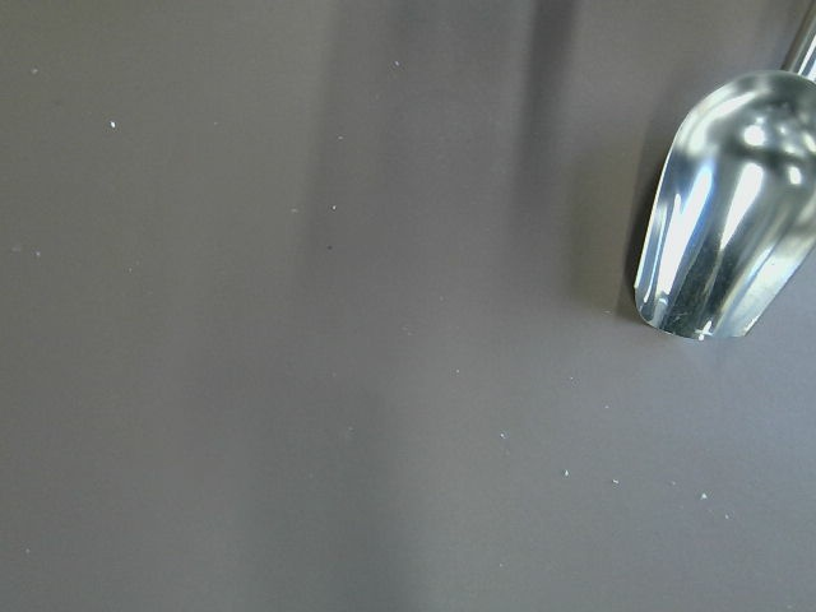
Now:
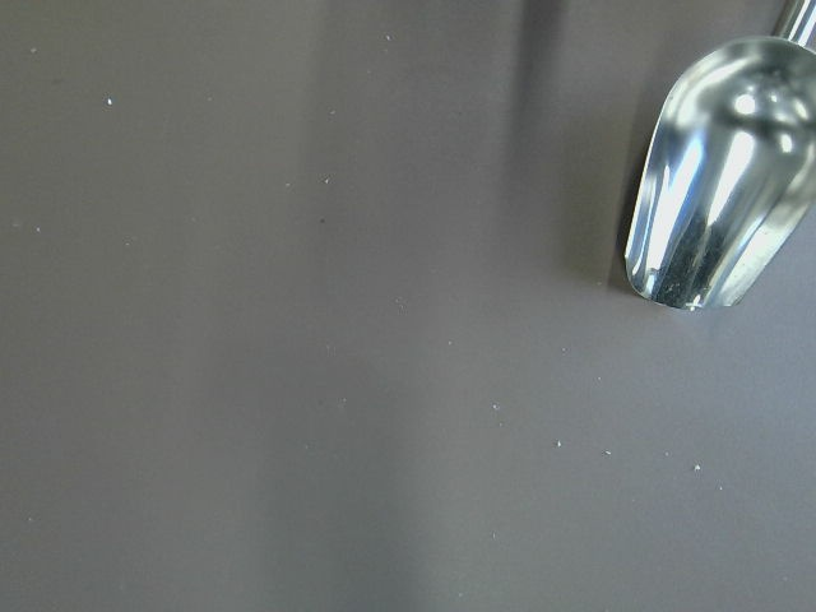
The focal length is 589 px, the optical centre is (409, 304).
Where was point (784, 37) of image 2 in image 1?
[794, 71]
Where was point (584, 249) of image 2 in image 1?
[593, 277]
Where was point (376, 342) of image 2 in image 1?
[384, 370]
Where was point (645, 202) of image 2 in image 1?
[656, 229]
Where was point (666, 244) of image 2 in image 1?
[675, 271]
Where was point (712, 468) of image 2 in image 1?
[719, 497]
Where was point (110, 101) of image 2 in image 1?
[113, 124]
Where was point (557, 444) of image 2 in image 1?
[565, 473]
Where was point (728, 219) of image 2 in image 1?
[737, 249]
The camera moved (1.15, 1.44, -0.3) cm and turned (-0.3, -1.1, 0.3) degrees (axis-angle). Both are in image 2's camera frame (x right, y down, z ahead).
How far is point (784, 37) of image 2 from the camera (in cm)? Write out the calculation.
Same point in image 1: (794, 71)
Lens distortion: small
Corrected for the turn = (794, 71) rotated by (0.3, 1.1, -0.3) degrees = (810, 62)
Parallax in x = 810 - 784 = 26 px
Pixels from centre = 810 - 409 = 401 px
Depth = (focal length × move right - pixels from centre × move ahead) / parallax = (589 × 1.15 - 401 × (-0.3)) / 26 = (677.35 - (-120.3)) / 26 = 797.65 / 26 = 30.7 cm
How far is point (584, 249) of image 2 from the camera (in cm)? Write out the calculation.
Same point in image 1: (593, 277)
Lens distortion: small
Corrected for the turn = (593, 277) rotated by (0.3, 1.1, -0.3) degrees = (605, 273)
Parallax in y = 273 - 249 = 24 px
Pixels from centre = 273 - 304 = -31 px
Depth = (focal length × move down - pixels from centre × move ahead) / parallax = (589 × 1.44 - (-31) × (-0.3)) / 24 = (848.16 - 9.3) / 24 = 838.86 / 24 = 35.0 cm
